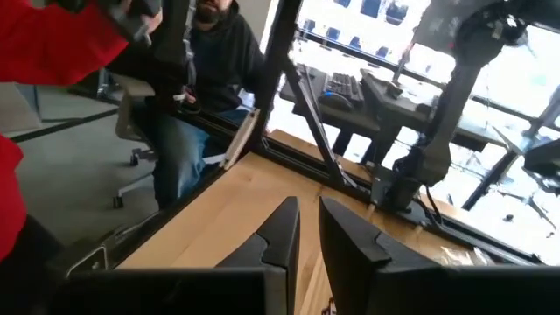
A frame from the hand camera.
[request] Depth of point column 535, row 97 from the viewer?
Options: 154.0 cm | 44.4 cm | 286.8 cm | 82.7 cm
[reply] 286.8 cm
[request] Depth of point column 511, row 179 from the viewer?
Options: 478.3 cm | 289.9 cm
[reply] 289.9 cm
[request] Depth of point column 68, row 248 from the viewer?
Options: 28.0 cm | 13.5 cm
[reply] 28.0 cm
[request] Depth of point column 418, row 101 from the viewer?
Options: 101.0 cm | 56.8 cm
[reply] 101.0 cm
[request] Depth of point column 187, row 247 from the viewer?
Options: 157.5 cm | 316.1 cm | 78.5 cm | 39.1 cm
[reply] 39.1 cm
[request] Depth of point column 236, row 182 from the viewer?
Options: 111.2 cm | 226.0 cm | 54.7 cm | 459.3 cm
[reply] 54.7 cm
